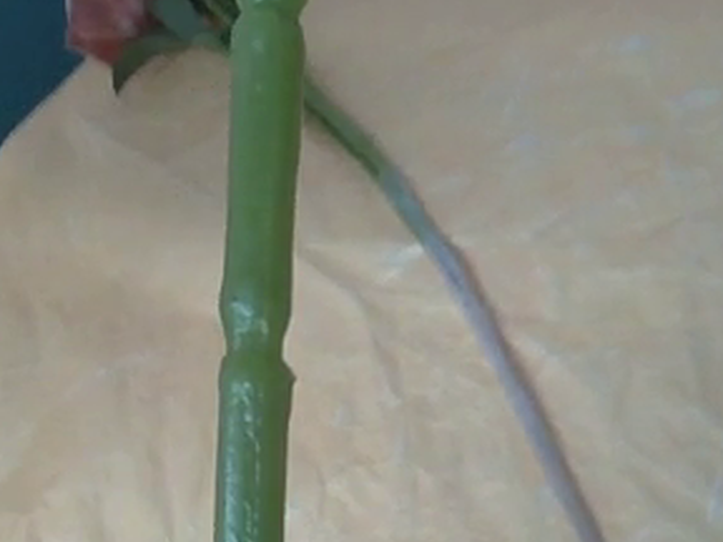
farthest of the point at (x=66, y=176) and the point at (x=264, y=392) - the point at (x=66, y=176)
Euclidean distance the point at (x=684, y=475) to the point at (x=66, y=176) - 26.0 cm
viewer distance to the point at (x=548, y=106) - 30.3 cm
d_depth(the point at (x=69, y=334), the point at (x=684, y=475)) - 11.2 cm
the point at (x=483, y=129) observed depth - 31.0 cm
camera-to-point at (x=483, y=61) distance - 32.3 cm
